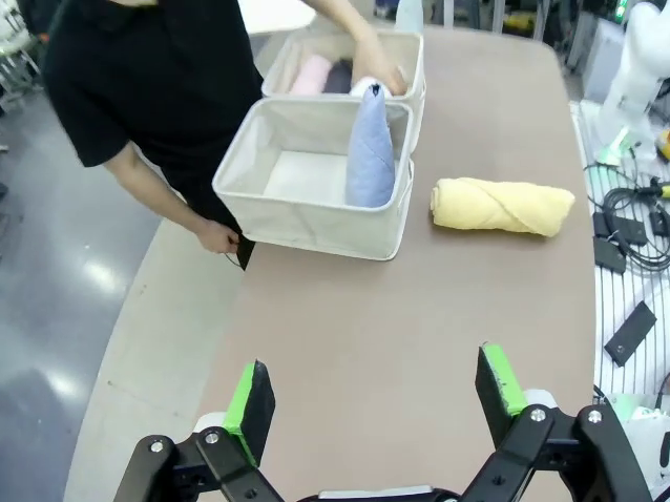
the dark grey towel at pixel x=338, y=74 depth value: 74 centimeters
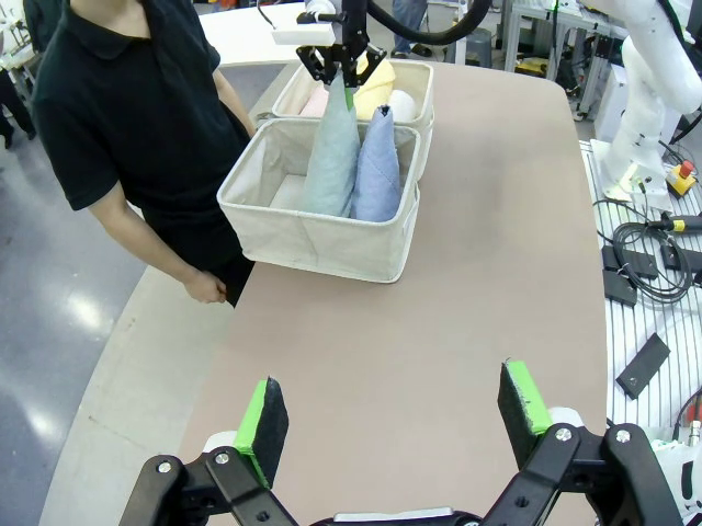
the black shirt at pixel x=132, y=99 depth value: 54 centimeters
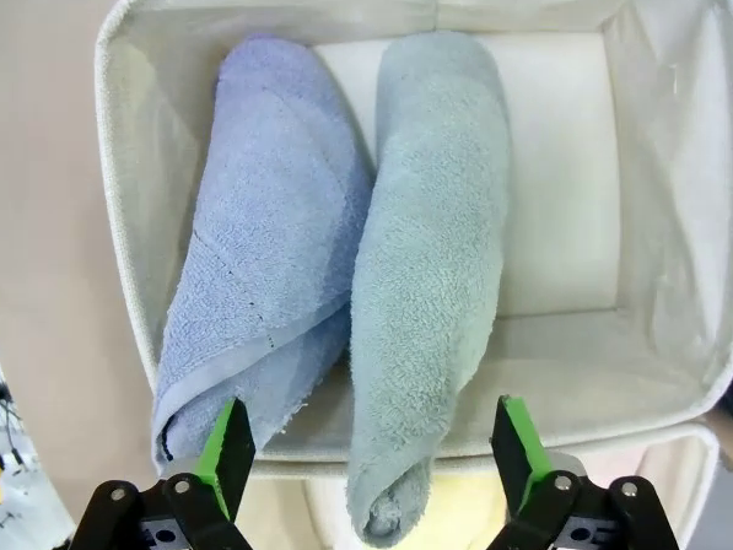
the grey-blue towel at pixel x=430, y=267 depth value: 15 centimeters
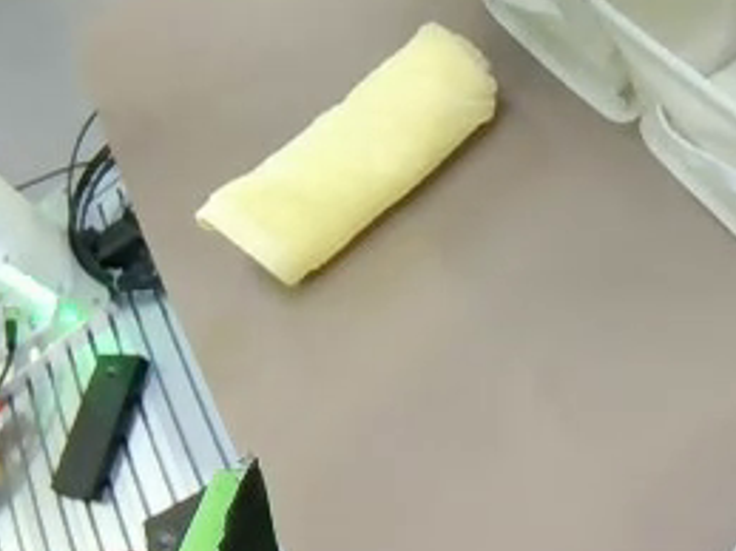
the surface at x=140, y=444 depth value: 96 centimeters
